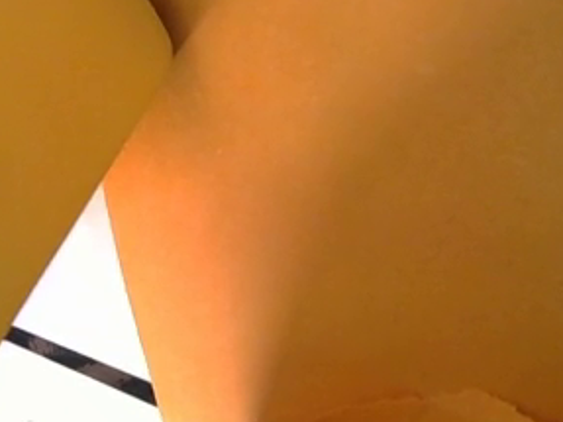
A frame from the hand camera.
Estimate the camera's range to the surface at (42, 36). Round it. about 0.06 meters
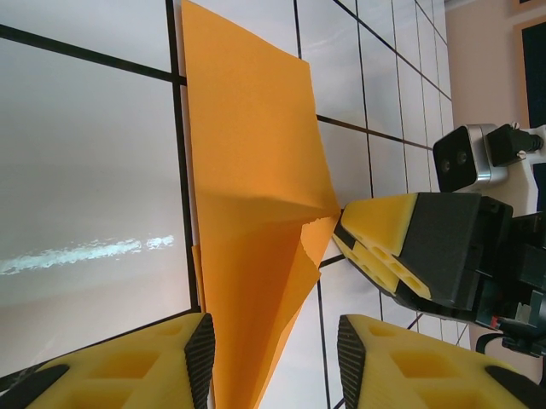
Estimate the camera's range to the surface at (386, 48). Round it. about 0.35 meters
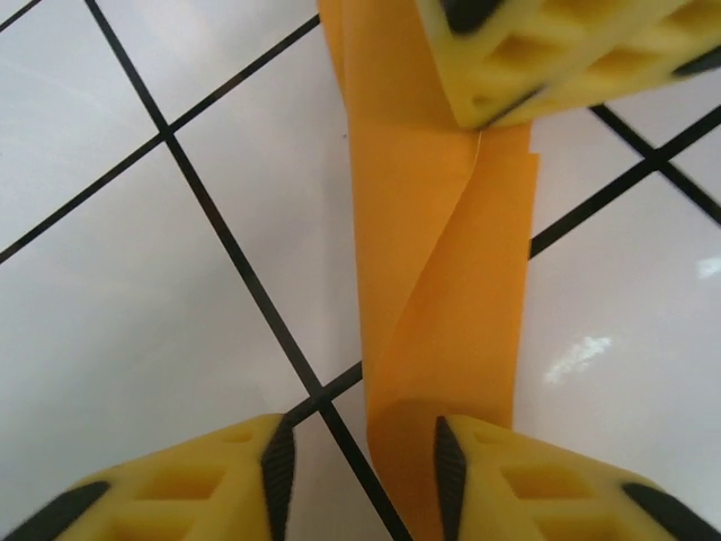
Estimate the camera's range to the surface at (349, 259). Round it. about 0.12 meters
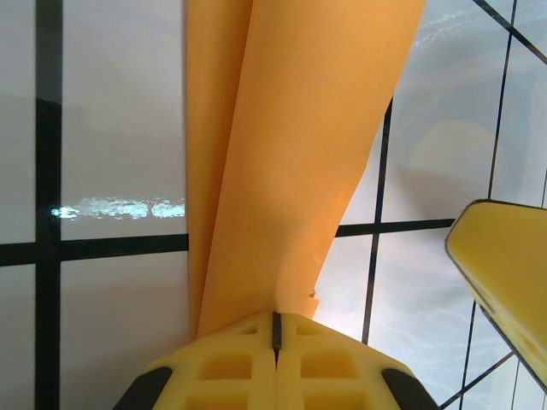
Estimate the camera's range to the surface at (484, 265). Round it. about 0.08 meters
